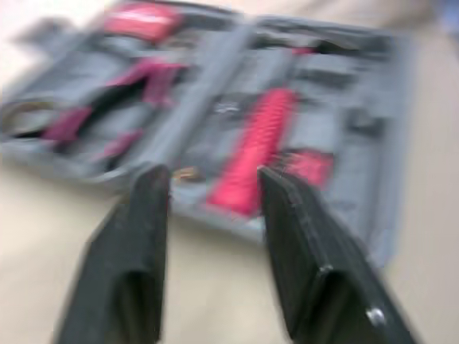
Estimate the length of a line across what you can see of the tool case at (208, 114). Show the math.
Physical size ≈ 26.5 cm
Edges: (26, 79), (403, 152)
Apparent size = √((403 - 26)² + (152 - 79)²) = 384 px
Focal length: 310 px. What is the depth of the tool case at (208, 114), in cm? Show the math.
Depth = focal length · physical size / apparent size = 310 · 26.5 / 384 = 21.4 cm
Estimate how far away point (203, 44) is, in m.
0.26
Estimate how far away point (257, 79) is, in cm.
21.8
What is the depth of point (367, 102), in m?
0.20
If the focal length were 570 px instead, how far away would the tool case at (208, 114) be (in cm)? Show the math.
Depth = focal length · physical size / apparent size = 570 · 26.5 / 384 = 39.3 cm
